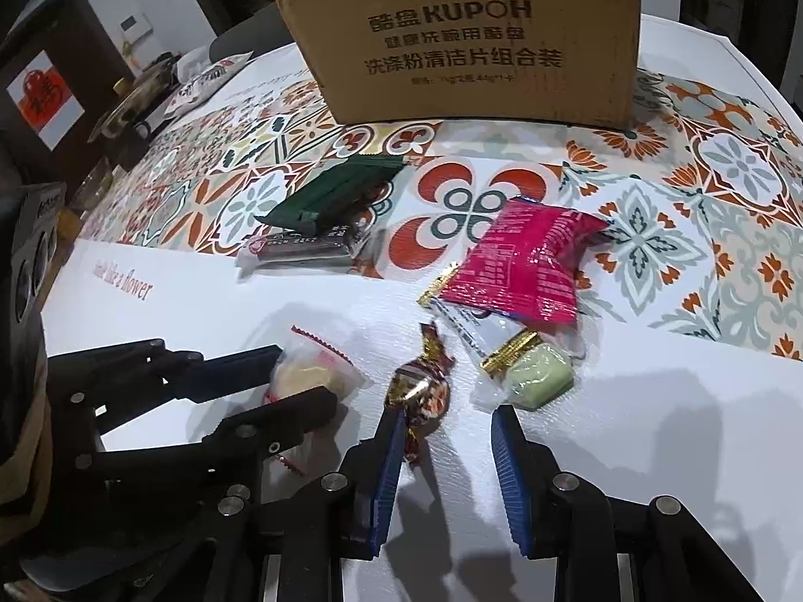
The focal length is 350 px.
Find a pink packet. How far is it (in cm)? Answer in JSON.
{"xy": [521, 267], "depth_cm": 13.2}
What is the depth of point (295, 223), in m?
0.18
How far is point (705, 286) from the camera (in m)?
0.14
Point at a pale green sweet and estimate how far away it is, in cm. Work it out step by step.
Location: (540, 375)
Edge pixels: (509, 395), (567, 357)
Span in pixels = √((567 − 509)² + (395 − 357)²) = 69 px
True span ≈ 2.8 cm
Distance = focal length × true span ÷ span in pixels = 350 × 2.8 ÷ 69 = 14.2 cm
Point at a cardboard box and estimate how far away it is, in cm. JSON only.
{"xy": [417, 22], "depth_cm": 15.9}
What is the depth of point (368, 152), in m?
0.24
